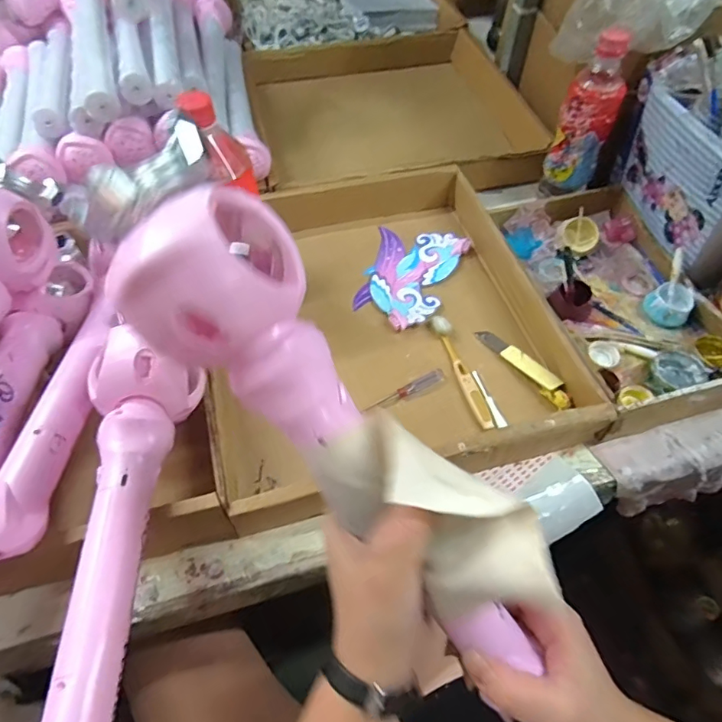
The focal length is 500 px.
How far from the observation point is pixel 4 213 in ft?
1.31

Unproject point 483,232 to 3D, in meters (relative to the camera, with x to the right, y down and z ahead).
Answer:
(0.146, -0.153, 0.597)

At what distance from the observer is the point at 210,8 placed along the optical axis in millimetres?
725

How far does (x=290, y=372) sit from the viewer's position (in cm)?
25.0

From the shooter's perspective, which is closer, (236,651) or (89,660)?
(89,660)

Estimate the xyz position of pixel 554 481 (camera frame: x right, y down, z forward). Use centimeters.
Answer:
(17.8, 11.1, 46.3)

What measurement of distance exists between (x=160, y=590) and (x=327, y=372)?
0.882 ft

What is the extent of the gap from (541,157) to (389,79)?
0.34 metres

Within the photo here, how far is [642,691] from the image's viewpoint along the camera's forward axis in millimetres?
950

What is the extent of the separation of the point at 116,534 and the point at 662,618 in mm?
904

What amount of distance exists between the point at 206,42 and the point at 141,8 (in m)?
0.23

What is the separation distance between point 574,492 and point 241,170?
0.42 m

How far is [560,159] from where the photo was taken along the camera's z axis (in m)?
0.61

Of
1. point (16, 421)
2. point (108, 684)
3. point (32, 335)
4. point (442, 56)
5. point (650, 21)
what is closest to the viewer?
point (108, 684)

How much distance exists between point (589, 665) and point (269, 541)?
0.25m

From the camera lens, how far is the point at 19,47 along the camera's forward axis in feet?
2.29

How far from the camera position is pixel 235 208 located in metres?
0.23

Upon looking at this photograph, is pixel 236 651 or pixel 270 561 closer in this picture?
pixel 270 561

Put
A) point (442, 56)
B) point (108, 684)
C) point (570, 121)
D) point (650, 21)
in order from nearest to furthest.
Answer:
point (108, 684) < point (650, 21) < point (570, 121) < point (442, 56)

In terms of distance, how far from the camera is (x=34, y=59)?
0.67 metres

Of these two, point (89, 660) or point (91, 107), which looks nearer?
point (89, 660)

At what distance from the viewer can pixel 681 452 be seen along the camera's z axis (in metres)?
0.48

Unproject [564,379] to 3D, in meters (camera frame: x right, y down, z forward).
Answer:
(0.202, 0.019, 0.500)
